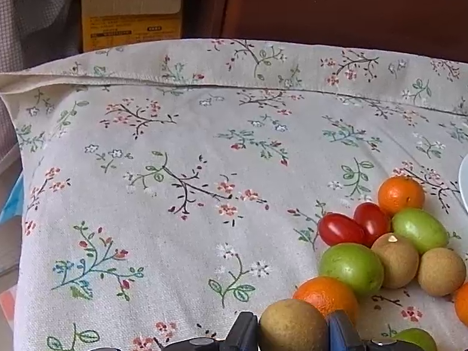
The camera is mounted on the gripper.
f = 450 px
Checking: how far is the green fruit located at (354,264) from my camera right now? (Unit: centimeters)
21.3 cm
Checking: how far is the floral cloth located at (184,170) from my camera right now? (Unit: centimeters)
27.7 cm
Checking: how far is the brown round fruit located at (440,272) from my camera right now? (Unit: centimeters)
22.8 cm
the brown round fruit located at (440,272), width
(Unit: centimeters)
2.7 cm
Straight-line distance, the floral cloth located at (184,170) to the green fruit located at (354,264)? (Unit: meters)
0.129 m
